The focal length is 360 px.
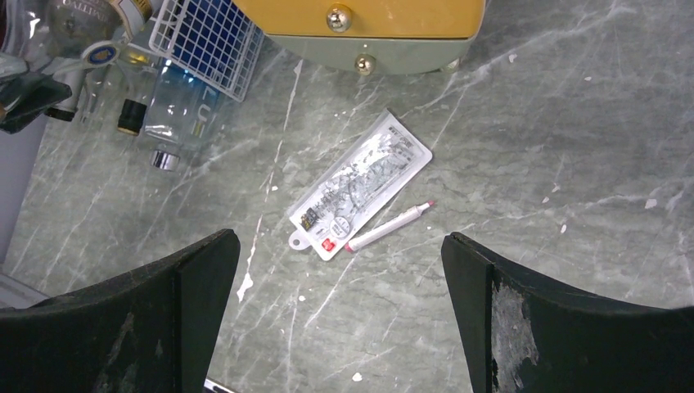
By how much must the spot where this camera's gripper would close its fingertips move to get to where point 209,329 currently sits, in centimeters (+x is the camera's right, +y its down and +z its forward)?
(-4.3, 2.7, -2.9)

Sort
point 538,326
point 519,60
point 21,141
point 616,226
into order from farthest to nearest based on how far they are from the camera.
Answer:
point 21,141, point 519,60, point 616,226, point 538,326

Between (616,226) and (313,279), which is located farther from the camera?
(313,279)

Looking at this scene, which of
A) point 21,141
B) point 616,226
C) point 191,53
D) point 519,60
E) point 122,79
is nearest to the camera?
point 616,226

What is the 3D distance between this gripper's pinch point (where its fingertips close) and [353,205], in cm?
26.6

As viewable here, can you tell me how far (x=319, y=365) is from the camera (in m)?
0.40

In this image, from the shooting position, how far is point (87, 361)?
0.215 ft

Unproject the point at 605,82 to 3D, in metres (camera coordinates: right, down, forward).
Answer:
(0.250, -0.112, 0.348)

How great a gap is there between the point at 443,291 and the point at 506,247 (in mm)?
77

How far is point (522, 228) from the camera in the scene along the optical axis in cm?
35.4

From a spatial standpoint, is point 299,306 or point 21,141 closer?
point 299,306

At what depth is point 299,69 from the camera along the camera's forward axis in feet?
1.55

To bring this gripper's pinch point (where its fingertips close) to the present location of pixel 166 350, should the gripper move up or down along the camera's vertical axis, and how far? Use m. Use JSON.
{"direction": "down", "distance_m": 0.022}

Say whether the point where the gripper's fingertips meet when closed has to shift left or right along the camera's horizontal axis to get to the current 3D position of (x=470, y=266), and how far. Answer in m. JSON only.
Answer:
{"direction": "right", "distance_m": 0.044}

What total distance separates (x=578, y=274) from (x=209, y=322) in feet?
1.11

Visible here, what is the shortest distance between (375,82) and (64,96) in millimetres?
325

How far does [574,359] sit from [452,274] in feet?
0.24

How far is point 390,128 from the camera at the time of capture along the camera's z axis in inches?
16.21

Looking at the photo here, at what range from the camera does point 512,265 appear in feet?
0.34

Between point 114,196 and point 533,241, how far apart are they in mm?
596

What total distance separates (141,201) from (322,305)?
33.3 centimetres

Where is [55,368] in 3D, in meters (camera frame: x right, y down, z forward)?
(-0.050, 0.029, 0.059)

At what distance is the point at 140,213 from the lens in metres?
0.53

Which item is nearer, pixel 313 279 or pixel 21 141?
pixel 313 279

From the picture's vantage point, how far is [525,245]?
1.150 feet

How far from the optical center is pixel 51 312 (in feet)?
0.20

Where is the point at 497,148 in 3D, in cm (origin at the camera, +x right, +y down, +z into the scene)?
(15.2, -4.9, 37.3)
